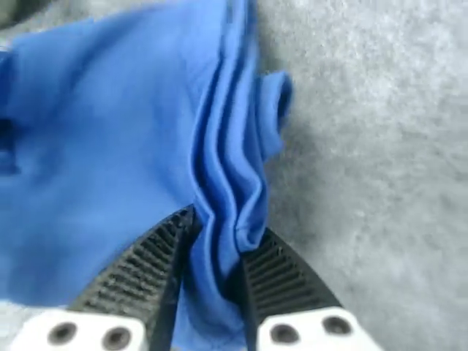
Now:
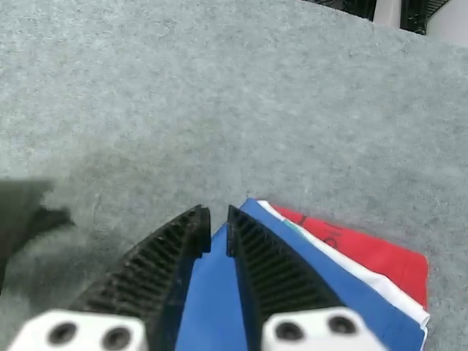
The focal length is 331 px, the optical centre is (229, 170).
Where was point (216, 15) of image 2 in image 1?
out of view
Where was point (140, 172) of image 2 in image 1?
[464, 159]
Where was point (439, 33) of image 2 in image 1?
out of view
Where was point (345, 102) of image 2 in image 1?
out of view
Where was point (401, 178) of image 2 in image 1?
out of view
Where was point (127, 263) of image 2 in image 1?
on the gripper
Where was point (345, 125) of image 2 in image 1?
out of view
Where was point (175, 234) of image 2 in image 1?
on the gripper
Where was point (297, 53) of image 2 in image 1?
out of view
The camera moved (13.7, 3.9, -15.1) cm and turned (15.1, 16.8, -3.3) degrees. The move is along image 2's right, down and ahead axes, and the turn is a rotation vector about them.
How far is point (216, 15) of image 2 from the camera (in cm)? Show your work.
In image 1: out of view, so can't triangulate
Depth ≈ 34.8 cm
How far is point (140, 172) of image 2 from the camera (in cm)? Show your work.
In image 1: (464, 159)
Lens distortion: small
Without the rotation = (464, 159) rotated by (-15.1, -16.8, 3.3) degrees = (342, 253)
Disparity in x = 342 - 140 = 202 px
Pixels from centre = 342 - 229 = 113 px
Depth = (focal length * move right - pixels from centre * move ahead) / disparity = (331 * 13.7 - 113 * (-15.1)) / 202 = (4534.7 - (-1706.3)) / 202 = 6241 / 202 = 30.9 cm
